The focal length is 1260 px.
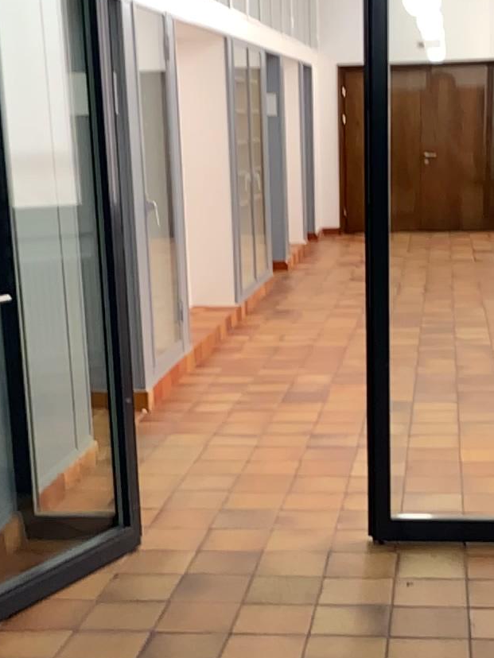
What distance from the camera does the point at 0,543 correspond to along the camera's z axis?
14.4 ft

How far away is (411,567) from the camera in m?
4.23

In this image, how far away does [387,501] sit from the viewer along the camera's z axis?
472 centimetres

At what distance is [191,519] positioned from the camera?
4.80 meters
